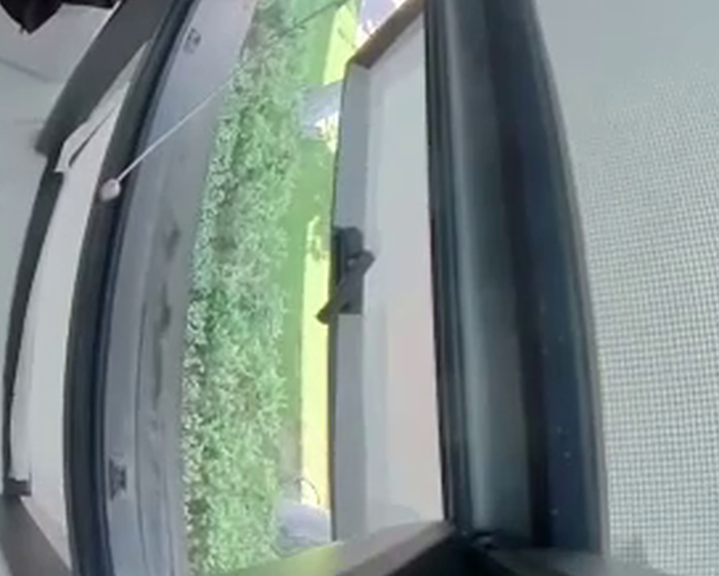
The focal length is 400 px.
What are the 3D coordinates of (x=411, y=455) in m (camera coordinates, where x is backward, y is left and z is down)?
(-0.441, -0.055, 0.196)

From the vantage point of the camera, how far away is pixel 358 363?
55.9 centimetres

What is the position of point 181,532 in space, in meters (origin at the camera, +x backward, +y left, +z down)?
(-0.391, 0.206, 0.256)

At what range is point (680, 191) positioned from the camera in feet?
0.764

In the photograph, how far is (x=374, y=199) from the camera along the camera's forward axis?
0.607m

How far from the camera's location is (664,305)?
9.11 inches

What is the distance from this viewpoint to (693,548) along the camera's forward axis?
173 millimetres

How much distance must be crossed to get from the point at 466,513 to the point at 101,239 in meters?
0.407

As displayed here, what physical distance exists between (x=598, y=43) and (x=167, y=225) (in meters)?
0.490

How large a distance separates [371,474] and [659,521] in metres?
0.371

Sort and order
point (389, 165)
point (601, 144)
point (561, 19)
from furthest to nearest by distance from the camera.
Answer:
point (389, 165), point (561, 19), point (601, 144)

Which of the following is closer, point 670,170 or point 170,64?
point 670,170

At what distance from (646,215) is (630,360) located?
0.116 metres

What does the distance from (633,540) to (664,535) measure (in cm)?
2.5

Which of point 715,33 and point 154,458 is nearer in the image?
point 715,33

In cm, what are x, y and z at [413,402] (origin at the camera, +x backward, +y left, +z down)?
(-45.4, -6.0, 13.5)

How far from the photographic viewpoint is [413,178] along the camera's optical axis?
1.743 feet

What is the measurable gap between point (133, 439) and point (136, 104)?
0.349m

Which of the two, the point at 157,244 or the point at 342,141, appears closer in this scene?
the point at 157,244

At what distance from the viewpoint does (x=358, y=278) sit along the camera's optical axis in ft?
1.822

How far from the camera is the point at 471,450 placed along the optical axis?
0.099 meters

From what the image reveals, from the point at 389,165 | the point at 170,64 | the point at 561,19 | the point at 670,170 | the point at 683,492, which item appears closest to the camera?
the point at 683,492

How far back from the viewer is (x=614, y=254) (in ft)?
0.895
